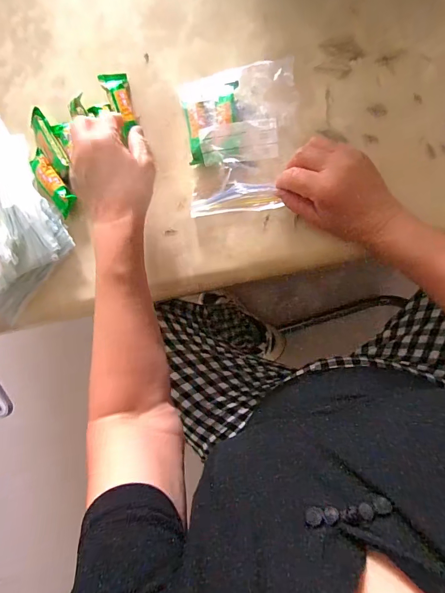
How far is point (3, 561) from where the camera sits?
1168mm

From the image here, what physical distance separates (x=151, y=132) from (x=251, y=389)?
35.2 centimetres

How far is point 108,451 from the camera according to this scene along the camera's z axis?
11.62 inches

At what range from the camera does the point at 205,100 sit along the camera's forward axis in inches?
15.43

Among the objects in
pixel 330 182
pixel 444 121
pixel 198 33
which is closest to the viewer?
pixel 330 182

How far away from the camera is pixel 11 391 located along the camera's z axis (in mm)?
1195

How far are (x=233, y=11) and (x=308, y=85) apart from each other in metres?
0.126

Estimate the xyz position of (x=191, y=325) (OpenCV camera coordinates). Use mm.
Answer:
(-44, 41, 500)

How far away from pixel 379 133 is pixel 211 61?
8.20 inches

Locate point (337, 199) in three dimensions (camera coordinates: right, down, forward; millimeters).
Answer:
(109, -92, 330)

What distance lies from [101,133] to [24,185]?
5.34 inches

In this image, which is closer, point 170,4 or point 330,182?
point 330,182

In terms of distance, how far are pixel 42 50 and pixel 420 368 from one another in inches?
24.40

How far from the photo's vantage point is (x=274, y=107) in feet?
1.212

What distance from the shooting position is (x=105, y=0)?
0.426 meters

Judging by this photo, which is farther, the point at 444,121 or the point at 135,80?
the point at 135,80

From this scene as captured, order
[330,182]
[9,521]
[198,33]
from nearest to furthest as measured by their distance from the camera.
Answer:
[330,182], [198,33], [9,521]

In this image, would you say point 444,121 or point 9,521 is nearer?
point 444,121

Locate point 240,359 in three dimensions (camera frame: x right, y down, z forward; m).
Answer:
(0.025, 0.090, 0.499)

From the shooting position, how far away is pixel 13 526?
119.5 cm

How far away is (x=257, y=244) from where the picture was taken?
402 millimetres

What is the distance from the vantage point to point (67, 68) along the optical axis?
1.419 ft

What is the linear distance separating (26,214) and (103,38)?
23.9 centimetres
